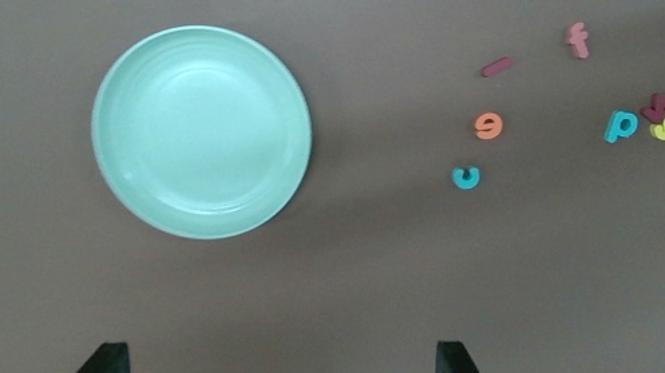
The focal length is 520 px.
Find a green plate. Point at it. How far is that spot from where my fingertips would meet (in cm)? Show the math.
Where the fingertips would meet: at (284, 352), depth ~ 16.4 cm
Green plate: at (204, 137), depth ~ 48.9 cm
Ahead = object depth - fingertip depth = 48.9 - 16.4 = 32.5 cm
Right of the fingertips ~ -9.6 cm
Down from the fingertips ~ -8.1 cm
Straight-line distance = sqrt(ahead**2 + right**2 + down**2) = sqrt(32.5**2 + (-9.6)**2 + (-8.1)**2) = 34.8 cm
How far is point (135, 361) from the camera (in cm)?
54.7
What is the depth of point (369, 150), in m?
0.503
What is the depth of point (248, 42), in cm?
45.1
